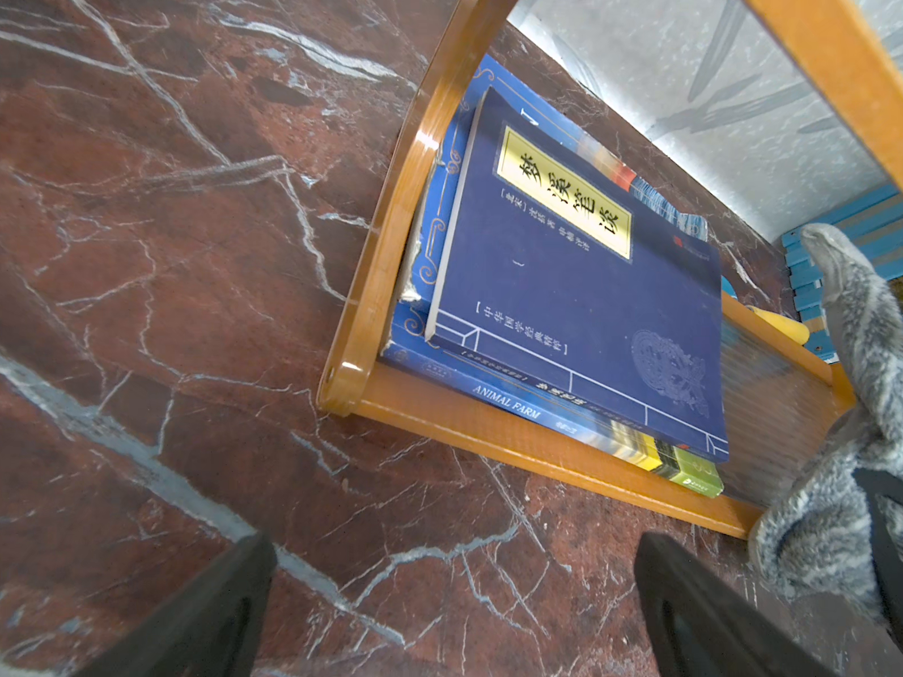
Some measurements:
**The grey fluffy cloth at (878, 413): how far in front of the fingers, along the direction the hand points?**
~88 millimeters

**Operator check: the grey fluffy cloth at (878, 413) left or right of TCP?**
right

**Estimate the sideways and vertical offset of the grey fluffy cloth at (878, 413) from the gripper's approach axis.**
right: 208 millimeters, down: 26 millimeters

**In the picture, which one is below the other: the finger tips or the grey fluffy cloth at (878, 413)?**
the finger tips

